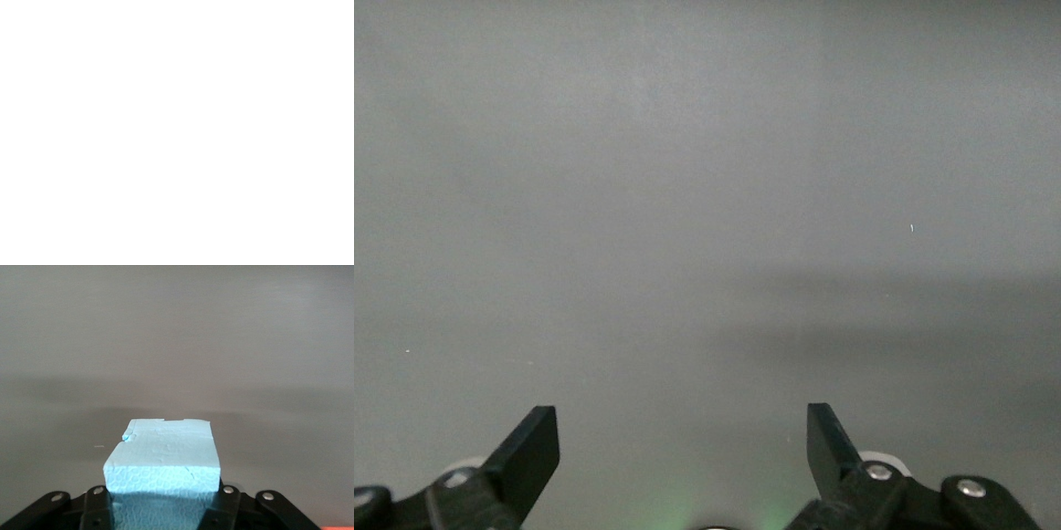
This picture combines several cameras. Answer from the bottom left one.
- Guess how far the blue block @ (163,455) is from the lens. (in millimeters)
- 116 mm from the camera.
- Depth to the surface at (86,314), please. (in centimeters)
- Looks like 25.3 cm.
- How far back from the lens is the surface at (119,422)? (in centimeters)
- Around 29.0 cm.
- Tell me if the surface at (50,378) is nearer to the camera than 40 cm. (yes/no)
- yes
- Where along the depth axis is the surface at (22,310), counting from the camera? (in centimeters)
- It's about 24.9 cm away.
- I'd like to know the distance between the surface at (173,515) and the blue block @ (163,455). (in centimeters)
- approx 3.2 cm
